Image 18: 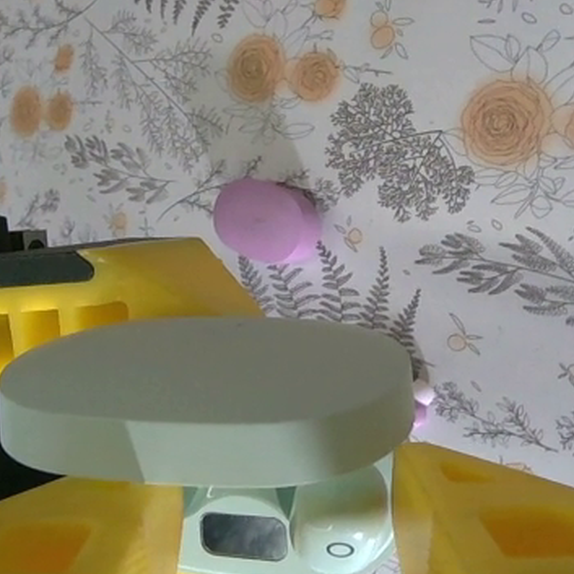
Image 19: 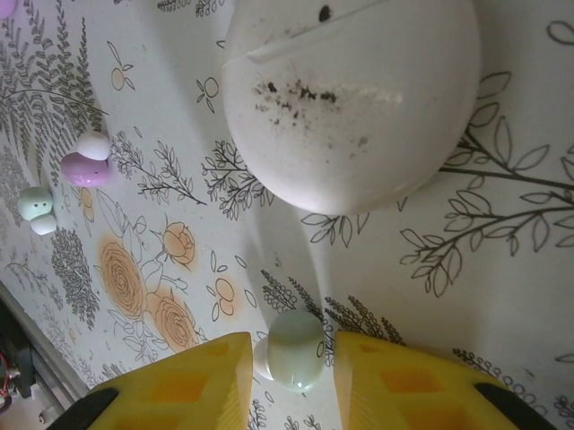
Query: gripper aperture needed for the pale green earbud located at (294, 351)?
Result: About 1.7 cm.
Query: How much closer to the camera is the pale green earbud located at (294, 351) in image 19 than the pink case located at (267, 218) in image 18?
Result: 23.8 cm.
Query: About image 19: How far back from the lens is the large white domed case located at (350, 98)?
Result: About 5.4 cm.
